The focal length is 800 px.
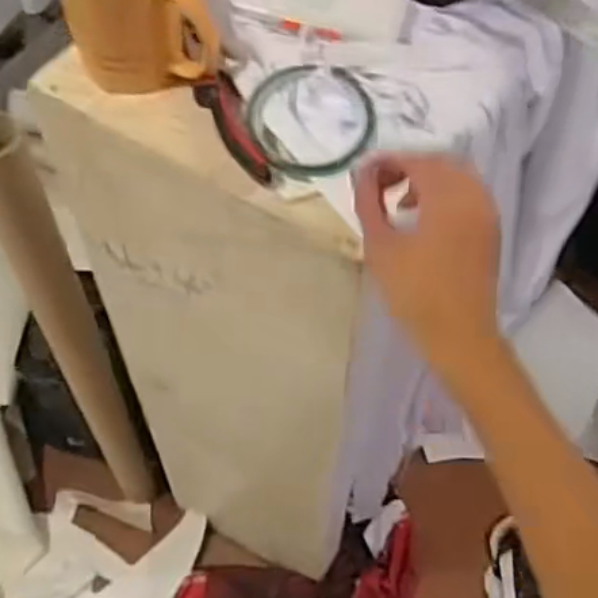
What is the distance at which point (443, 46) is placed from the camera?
2.111 ft

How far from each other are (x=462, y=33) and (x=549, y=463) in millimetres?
373

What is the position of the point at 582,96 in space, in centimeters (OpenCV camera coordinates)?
(28.5, -20.4, 78.3)

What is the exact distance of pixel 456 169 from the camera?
0.457 m

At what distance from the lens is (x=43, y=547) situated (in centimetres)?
144.4

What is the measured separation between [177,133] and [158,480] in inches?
35.59

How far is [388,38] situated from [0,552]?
114.7 cm

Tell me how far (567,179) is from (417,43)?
12.81 inches

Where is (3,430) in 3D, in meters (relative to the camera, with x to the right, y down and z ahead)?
(-0.503, 0.227, 1.448)

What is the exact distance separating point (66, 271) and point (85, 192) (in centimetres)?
24.4

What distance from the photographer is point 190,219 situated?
2.232ft

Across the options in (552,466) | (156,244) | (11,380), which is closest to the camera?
(552,466)

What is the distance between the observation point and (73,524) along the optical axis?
4.838 ft

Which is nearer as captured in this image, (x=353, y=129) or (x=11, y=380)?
(x=353, y=129)

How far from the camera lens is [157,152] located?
2.016ft

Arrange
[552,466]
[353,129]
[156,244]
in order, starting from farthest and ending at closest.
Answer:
[156,244], [353,129], [552,466]

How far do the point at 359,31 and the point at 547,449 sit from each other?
14.98 inches

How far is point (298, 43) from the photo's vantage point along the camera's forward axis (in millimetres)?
634

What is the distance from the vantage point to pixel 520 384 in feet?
1.468

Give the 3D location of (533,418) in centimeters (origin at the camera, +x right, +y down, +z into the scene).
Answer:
(13.2, 6.7, 43.7)

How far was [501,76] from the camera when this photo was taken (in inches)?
25.17

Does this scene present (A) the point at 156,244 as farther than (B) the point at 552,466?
Yes
